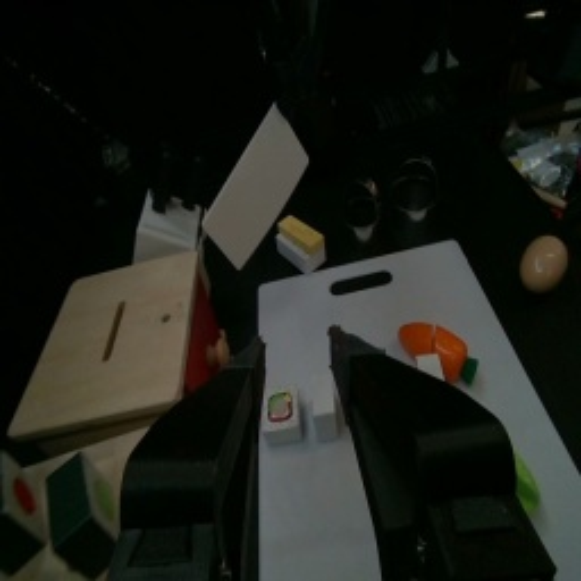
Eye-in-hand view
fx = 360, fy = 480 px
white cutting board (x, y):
column 373, row 321
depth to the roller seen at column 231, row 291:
not found
